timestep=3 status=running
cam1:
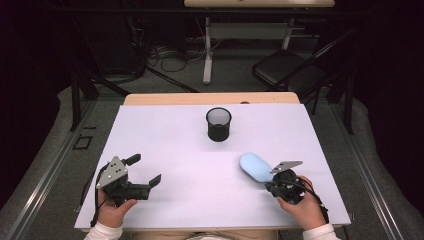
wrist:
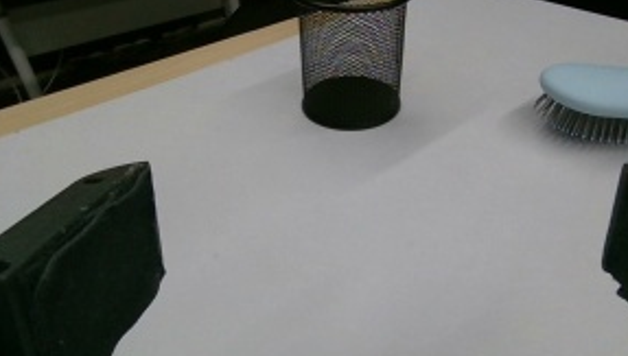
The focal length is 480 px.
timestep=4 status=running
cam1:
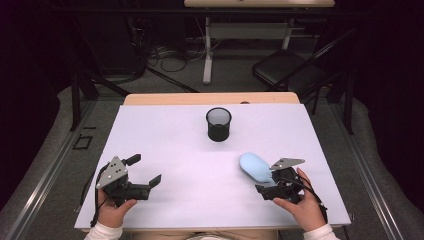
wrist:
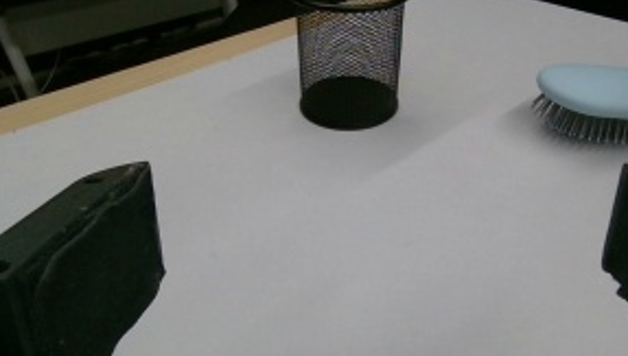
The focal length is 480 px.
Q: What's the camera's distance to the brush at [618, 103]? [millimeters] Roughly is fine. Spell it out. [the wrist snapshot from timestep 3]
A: Three hundred twenty-four millimetres
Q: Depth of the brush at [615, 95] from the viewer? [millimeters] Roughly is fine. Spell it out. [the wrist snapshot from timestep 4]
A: Three hundred thirty millimetres
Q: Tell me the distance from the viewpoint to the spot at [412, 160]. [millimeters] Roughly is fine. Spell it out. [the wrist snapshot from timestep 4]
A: Three hundred forty millimetres
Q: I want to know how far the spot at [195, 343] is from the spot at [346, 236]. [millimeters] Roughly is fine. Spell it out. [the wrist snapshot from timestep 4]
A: One hundred two millimetres
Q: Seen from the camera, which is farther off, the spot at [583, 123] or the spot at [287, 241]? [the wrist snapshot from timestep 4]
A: The spot at [583, 123]
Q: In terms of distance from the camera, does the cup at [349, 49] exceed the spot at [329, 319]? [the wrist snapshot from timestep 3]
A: Yes
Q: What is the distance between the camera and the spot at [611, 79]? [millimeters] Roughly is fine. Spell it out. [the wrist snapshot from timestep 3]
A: Three hundred forty-two millimetres
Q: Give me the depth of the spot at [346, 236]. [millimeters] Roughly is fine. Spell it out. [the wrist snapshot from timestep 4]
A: Two hundred eighty-three millimetres
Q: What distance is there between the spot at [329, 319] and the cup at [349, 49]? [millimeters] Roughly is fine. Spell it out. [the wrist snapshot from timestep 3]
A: One hundred ninety millimetres
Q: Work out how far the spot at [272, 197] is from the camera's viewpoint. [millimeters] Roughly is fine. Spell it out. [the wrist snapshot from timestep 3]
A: Three hundred seventeen millimetres
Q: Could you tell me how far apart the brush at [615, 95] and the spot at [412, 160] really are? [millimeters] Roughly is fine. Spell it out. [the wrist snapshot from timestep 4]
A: One hundred fifty-seven millimetres
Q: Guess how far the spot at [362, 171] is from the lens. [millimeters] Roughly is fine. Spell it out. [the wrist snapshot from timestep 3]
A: Three hundred thirty-three millimetres
